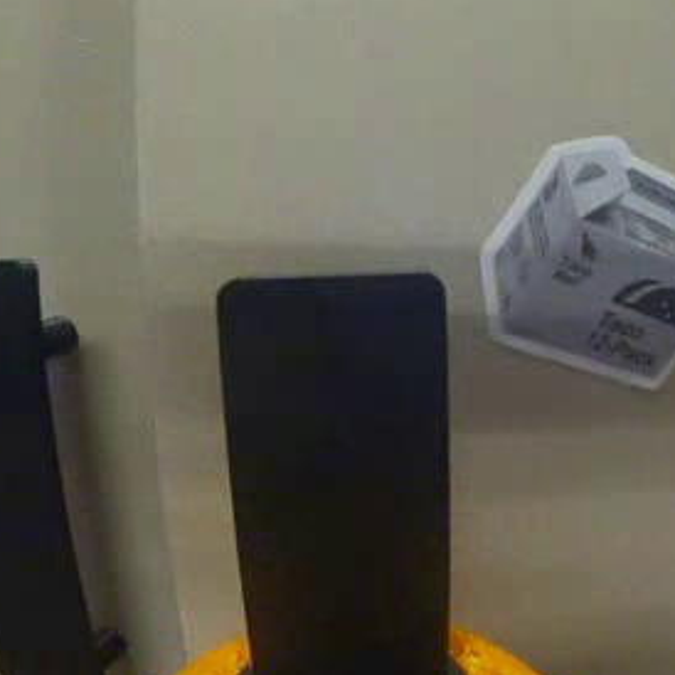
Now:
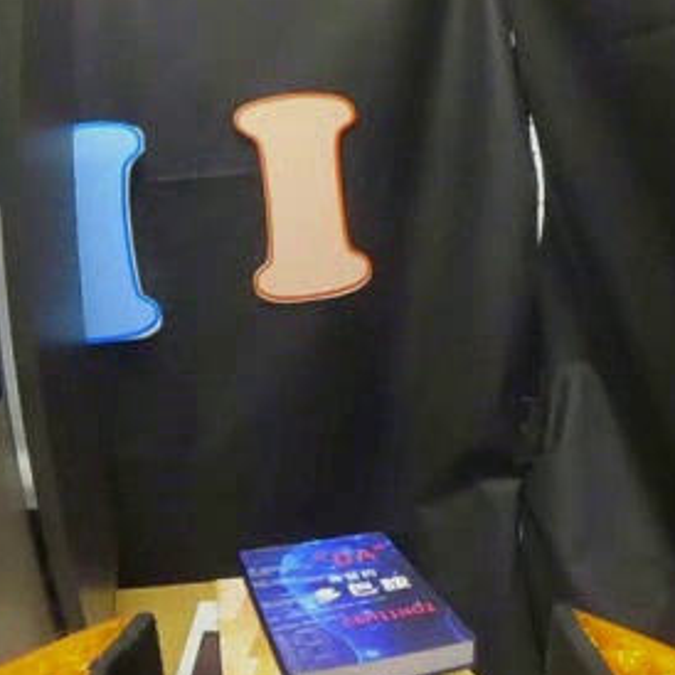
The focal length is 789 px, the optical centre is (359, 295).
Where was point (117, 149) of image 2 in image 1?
out of view
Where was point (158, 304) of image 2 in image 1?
out of view
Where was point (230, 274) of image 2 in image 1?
out of view
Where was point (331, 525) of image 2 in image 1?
out of view
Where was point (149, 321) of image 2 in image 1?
out of view
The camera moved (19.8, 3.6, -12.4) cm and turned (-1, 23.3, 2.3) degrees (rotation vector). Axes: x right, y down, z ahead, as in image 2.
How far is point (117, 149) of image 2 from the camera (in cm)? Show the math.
In image 1: out of view, so can't triangulate
Estimated depth ≈ 41.7 cm
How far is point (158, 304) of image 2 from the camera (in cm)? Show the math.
In image 1: out of view, so can't triangulate
Estimated depth ≈ 43.9 cm
